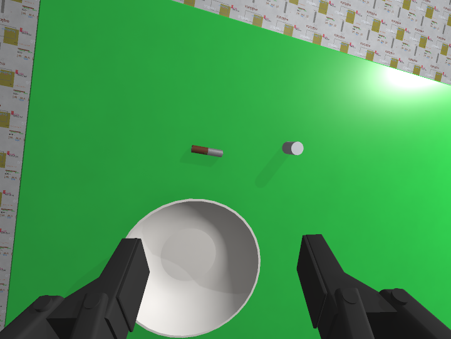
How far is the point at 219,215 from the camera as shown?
1.172ft

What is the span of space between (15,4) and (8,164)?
2.154 ft

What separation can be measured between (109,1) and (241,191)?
0.990ft

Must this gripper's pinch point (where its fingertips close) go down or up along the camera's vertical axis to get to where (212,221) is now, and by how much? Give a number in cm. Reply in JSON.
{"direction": "down", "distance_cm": 4.0}

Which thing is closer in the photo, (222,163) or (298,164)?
(222,163)

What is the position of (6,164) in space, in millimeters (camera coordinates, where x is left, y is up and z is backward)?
(938, 20, -1102)

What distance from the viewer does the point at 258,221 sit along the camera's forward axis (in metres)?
0.398

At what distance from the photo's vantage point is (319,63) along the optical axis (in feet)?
1.285

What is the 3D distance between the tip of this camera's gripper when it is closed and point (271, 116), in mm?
306

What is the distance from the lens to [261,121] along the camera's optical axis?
38.1cm

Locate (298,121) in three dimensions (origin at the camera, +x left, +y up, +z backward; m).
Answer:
(-0.111, 0.074, -0.394)

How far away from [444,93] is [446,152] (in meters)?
0.106

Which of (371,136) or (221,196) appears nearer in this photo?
(221,196)

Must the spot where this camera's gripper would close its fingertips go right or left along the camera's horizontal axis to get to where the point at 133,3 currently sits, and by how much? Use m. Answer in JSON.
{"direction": "left", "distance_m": 0.115}

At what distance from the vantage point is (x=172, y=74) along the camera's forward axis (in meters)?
0.344

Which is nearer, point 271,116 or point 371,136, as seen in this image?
point 271,116

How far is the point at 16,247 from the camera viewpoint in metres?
0.325

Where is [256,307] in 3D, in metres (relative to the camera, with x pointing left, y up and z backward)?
(-0.050, -0.222, -0.415)

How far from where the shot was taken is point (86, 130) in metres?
0.328

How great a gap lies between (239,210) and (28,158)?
28.4cm

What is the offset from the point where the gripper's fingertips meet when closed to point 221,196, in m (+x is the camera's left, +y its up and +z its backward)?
(0.005, -0.005, -0.271)

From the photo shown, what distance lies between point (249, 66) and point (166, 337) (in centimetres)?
41.7

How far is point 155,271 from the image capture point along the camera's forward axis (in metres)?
0.364

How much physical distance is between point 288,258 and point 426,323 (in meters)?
0.365

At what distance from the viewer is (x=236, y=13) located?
1252mm
